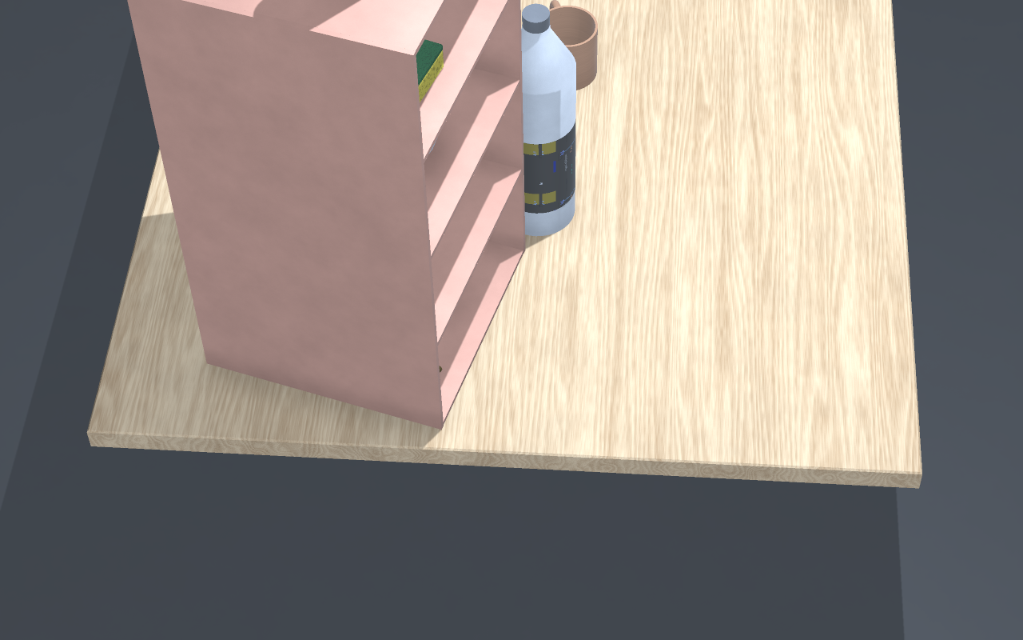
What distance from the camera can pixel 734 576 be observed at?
286.5 cm

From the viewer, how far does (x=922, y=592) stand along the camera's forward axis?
284.3 cm

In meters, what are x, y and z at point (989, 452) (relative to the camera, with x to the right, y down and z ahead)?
(0.704, 0.195, 2.991)

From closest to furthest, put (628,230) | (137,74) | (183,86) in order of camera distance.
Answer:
(183,86), (628,230), (137,74)

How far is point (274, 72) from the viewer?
6.121 ft

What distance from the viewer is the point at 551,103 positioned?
2227mm

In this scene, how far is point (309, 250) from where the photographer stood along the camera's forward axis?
2.05m

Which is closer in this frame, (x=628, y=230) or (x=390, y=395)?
(x=390, y=395)

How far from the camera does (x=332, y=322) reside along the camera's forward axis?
2.13m

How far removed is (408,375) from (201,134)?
0.36m

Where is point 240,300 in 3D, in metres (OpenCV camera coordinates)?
(-0.289, -0.021, 2.164)

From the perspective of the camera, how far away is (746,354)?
89.56 inches

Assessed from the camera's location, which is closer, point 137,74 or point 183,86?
point 183,86

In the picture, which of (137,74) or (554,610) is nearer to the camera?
(554,610)

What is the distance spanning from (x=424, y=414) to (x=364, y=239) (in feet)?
0.89

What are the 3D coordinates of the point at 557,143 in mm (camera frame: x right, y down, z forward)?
(52, -198, 2280)

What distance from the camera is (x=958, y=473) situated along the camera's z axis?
296.9 cm

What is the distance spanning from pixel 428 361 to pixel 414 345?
26 mm

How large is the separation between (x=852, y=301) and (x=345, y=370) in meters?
0.59

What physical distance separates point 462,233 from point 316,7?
0.44m

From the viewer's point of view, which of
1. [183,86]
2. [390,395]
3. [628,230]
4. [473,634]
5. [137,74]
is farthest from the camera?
[137,74]

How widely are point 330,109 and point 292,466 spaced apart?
3.949 ft

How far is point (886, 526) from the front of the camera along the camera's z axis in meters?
2.91
